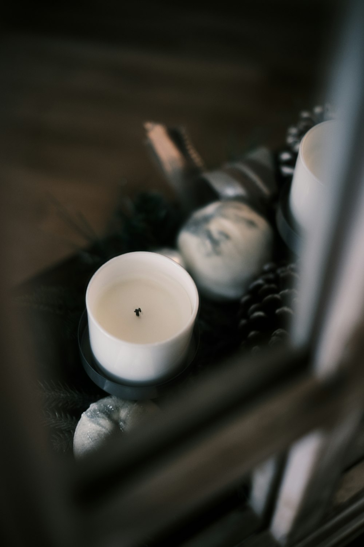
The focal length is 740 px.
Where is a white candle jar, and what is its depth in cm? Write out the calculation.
Position in the image: (141, 317)
Edge pixels: (137, 383), (145, 252)
Size in pixels = √((145 − 137)² + (383 − 252)²) = 131 px
True size ≈ 9.2 cm
Distance = focal length × true size ÷ size in pixels = 740 × 9.2 ÷ 131 = 52.0 cm
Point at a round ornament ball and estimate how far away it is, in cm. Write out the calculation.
Position in the image: (225, 248)
Edge pixels: (210, 297), (239, 201)
Size in pixels = √((239 − 210)² + (297 − 201)²) = 100 px
True size ≈ 8.0 cm
Distance = focal length × true size ÷ size in pixels = 740 × 8.0 ÷ 100 = 59.2 cm
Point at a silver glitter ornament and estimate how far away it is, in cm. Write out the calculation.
Position in the image: (108, 422)
Edge pixels: (73, 440), (150, 401)
Size in pixels = √((150 − 73)² + (440 − 401)²) = 86 px
True size ≈ 5.7 cm
Distance = focal length × true size ÷ size in pixels = 740 × 5.7 ÷ 86 = 49.0 cm
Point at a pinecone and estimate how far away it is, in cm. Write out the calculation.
Position in the image: (268, 306)
Edge pixels: (250, 351), (286, 260)
Size in pixels = √((286 − 250)² + (351 − 260)²) = 98 px
True size ≈ 7.1 cm
Distance = focal length × true size ÷ size in pixels = 740 × 7.1 ÷ 98 = 53.6 cm
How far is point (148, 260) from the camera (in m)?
0.54
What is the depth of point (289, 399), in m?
0.34
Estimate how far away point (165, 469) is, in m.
0.32
